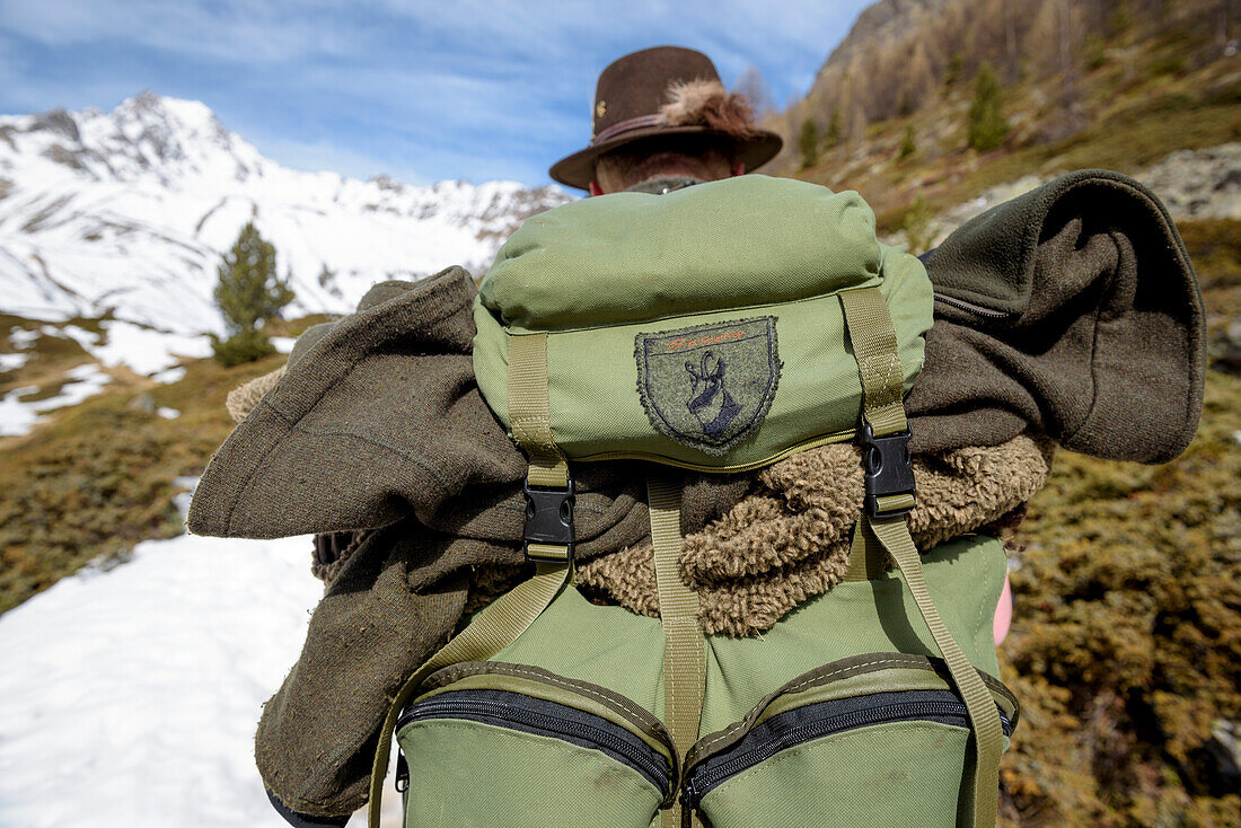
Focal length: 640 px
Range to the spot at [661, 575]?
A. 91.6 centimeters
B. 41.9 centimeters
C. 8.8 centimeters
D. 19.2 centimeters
B
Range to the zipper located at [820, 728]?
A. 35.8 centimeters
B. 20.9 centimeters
A
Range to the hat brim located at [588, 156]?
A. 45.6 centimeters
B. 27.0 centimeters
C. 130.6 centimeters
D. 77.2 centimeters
D
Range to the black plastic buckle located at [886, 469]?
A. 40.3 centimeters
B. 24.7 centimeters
A
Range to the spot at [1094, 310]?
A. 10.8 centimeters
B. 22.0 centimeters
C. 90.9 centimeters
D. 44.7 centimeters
D
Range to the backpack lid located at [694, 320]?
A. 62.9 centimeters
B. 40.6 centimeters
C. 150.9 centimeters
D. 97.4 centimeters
B
